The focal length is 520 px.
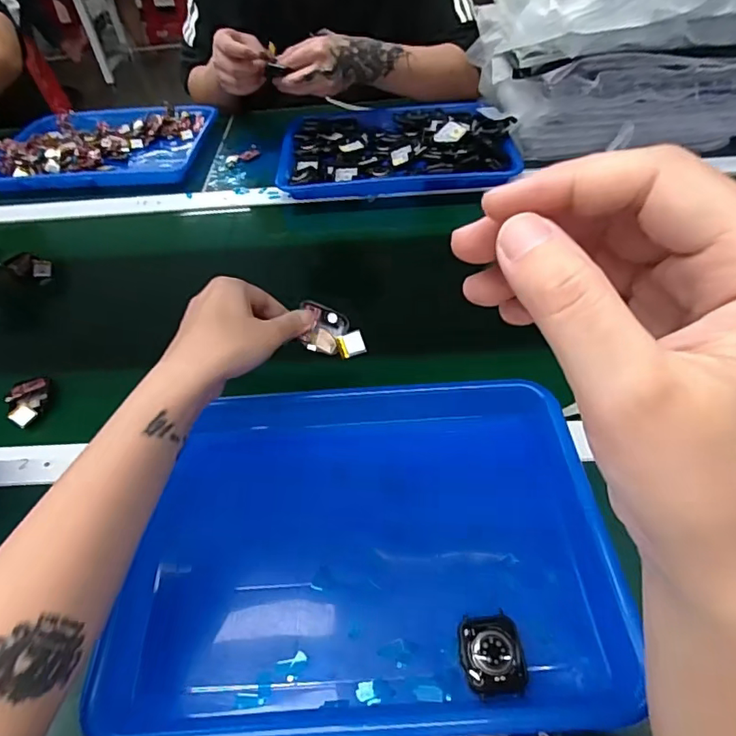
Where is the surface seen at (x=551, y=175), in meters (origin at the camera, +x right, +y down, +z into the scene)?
(0.047, -0.049, 0.137)

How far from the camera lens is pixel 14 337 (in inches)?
46.93

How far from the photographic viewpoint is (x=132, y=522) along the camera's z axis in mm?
283

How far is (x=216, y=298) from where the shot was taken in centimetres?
34.8

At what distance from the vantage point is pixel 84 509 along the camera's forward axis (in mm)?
253

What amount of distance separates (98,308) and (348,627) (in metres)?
1.34

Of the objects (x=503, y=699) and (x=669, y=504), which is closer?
(x=669, y=504)

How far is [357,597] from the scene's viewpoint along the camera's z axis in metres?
0.34

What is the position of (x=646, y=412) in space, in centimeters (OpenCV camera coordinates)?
(6.5, 1.1, 12.2)

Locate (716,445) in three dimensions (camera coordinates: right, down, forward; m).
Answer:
(0.083, 0.019, 0.124)

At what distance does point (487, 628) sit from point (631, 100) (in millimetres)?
694

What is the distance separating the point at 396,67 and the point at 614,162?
0.79 m

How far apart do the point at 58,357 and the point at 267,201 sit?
897 millimetres

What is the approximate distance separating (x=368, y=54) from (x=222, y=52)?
209 millimetres

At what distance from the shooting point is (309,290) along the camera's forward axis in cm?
84.5

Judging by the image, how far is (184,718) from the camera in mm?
282

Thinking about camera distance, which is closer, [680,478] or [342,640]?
[680,478]

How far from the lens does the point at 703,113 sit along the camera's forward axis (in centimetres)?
72.3

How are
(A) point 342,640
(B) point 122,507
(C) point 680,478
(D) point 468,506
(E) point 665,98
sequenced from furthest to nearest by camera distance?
1. (E) point 665,98
2. (D) point 468,506
3. (A) point 342,640
4. (B) point 122,507
5. (C) point 680,478

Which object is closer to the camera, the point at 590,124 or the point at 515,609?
the point at 515,609

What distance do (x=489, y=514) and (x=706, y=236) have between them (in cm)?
26.1

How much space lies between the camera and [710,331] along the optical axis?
128 mm

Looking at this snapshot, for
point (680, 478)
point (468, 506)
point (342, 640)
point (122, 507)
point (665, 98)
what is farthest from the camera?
point (665, 98)
